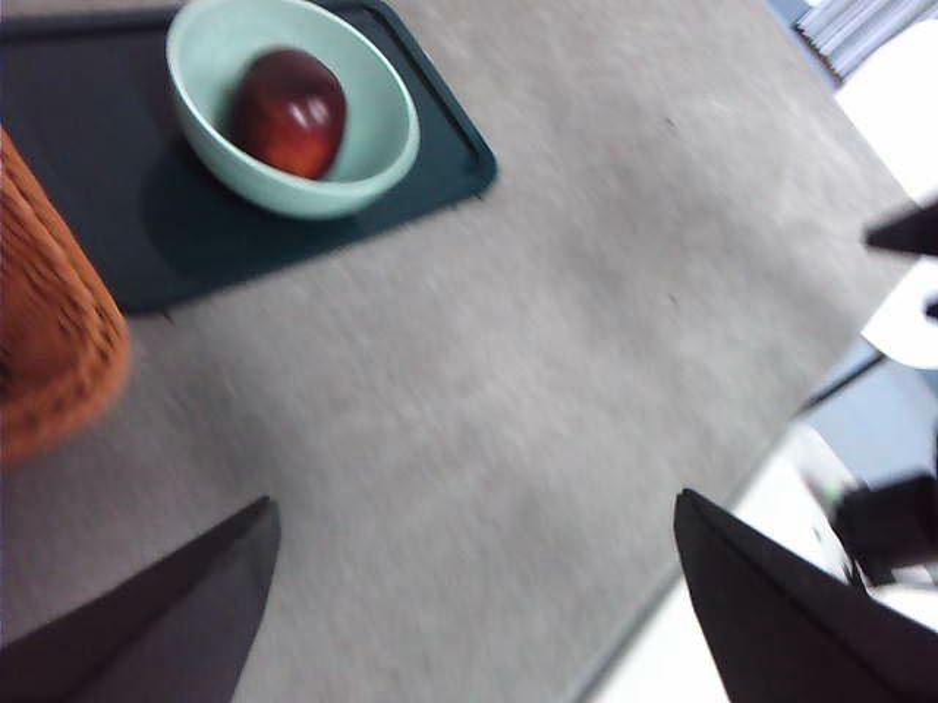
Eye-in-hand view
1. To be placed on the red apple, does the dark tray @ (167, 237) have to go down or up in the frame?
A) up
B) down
A)
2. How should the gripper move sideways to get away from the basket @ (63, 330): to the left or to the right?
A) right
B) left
A)
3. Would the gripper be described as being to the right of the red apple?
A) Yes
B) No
A)
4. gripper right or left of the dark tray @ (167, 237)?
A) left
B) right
B)
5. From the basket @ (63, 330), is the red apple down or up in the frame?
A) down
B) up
B)
